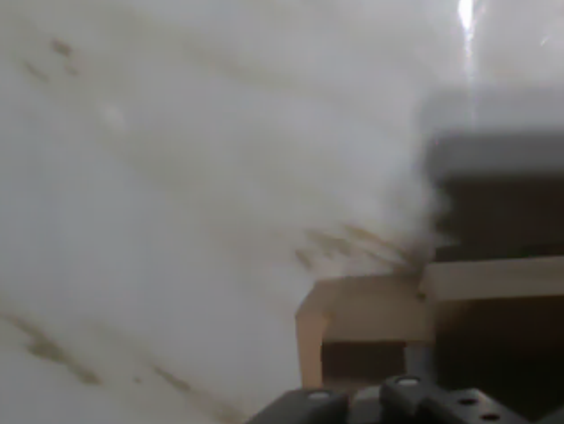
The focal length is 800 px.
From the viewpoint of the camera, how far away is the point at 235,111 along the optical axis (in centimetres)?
36.6

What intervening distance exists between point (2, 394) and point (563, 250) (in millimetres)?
276

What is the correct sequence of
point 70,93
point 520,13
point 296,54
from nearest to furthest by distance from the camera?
point 520,13 → point 296,54 → point 70,93

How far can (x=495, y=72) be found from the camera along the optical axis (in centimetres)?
33.7

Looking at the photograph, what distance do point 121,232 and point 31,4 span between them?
0.110 meters

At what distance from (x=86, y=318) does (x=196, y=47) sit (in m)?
0.139

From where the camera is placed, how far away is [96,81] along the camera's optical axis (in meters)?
0.377

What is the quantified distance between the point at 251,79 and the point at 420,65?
0.076 metres

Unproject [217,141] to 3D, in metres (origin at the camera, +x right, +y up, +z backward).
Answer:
(-0.029, 0.032, -0.370)

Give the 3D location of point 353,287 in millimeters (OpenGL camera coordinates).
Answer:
(31, -33, -352)

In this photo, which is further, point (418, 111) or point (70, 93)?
point (70, 93)

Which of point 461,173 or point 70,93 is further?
point 70,93

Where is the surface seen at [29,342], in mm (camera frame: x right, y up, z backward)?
(-119, -62, -409)

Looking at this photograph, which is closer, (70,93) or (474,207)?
(474,207)

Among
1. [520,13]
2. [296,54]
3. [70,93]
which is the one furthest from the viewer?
[70,93]

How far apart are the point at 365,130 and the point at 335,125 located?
14mm

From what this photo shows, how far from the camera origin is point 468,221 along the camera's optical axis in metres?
0.352

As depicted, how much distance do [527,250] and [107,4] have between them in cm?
21.7

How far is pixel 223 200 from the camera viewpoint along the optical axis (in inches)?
14.76

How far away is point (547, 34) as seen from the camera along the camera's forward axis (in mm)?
330

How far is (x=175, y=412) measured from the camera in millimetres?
400

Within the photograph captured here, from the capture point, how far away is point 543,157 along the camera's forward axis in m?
0.340

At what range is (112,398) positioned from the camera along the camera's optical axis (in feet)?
1.329
